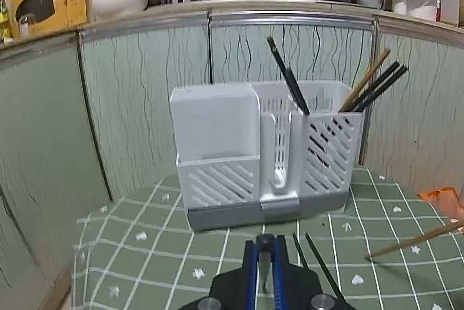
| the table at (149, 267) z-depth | 33.6 cm |
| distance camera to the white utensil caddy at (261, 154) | 36.3 cm |
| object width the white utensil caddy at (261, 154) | 24.6 cm |
